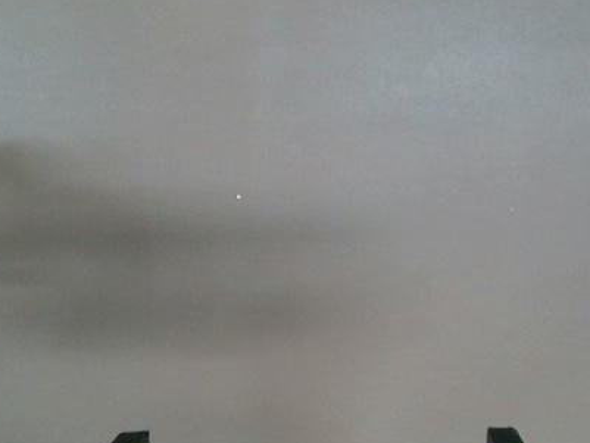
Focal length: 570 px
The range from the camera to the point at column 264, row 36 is 25.1in.
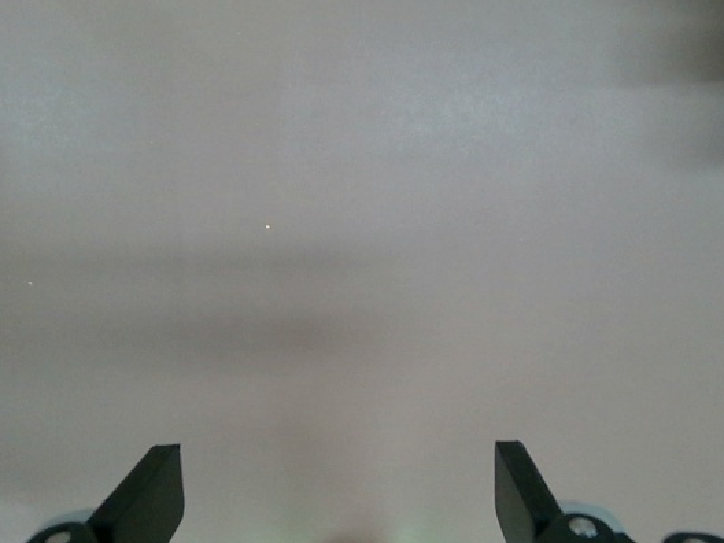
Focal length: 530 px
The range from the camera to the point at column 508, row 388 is 27.0in.
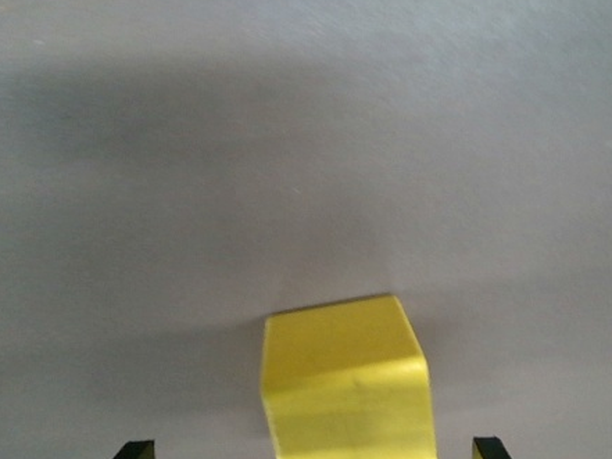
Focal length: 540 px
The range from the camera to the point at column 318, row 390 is 6.1in.
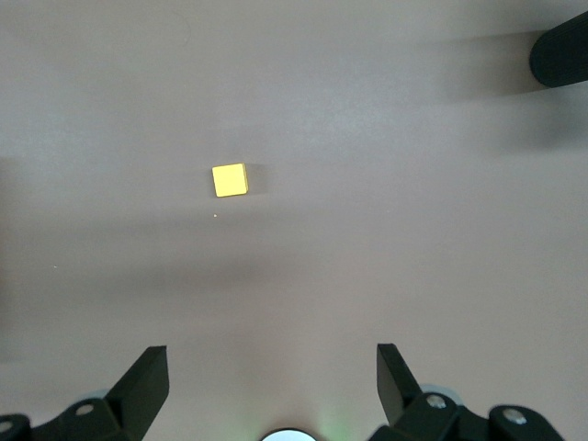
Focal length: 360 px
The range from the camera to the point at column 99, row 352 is 27.2in.
